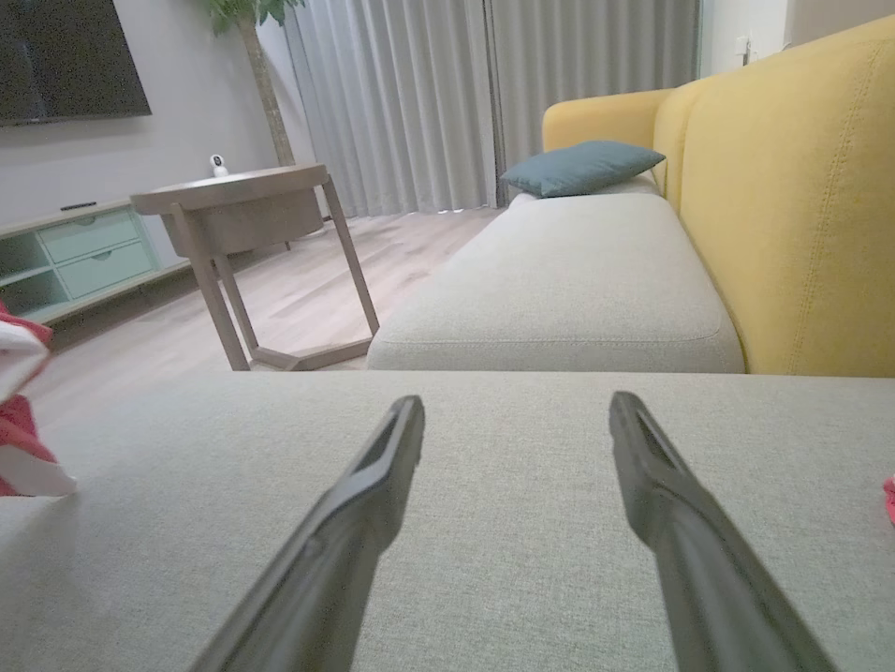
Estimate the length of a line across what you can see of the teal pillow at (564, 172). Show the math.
Physical size ≈ 51.2 cm
Edge pixels: (515, 186), (652, 150)
Apparent size = √((652 − 515)² + (186 − 150)²) = 142 px
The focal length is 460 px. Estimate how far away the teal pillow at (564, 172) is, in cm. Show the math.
Distance from the camera = focal length × physical size ÷ apparent size = 460 × 51.2 ÷ 142 = 165.9 cm
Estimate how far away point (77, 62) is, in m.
2.040
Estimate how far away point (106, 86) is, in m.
2.174
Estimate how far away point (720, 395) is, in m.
0.404
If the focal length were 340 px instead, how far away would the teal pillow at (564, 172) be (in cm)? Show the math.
Distance from the camera = focal length × physical size ÷ apparent size = 340 × 51.2 ÷ 142 = 122.6 cm
